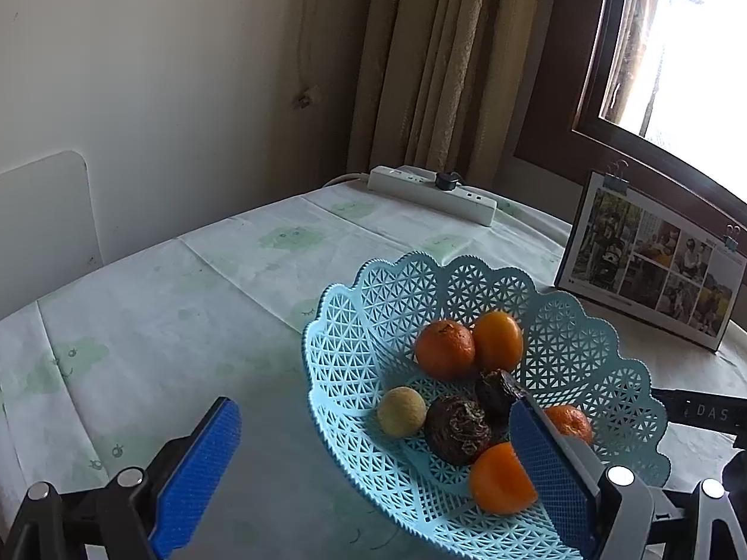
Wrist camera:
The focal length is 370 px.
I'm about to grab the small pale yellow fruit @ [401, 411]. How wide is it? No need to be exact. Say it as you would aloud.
Three centimetres
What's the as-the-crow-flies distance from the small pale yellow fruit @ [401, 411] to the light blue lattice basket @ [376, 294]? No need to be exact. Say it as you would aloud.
Eight centimetres
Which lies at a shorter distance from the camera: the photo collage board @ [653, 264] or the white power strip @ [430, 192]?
The photo collage board
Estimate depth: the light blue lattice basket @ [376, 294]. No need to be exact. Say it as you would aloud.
Twenty-three centimetres
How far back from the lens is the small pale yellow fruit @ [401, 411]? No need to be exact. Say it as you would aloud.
Eighteen centimetres
